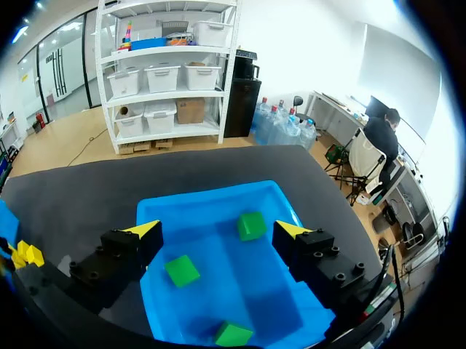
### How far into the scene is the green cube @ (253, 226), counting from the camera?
About 185 millimeters.

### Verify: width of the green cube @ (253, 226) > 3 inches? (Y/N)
N

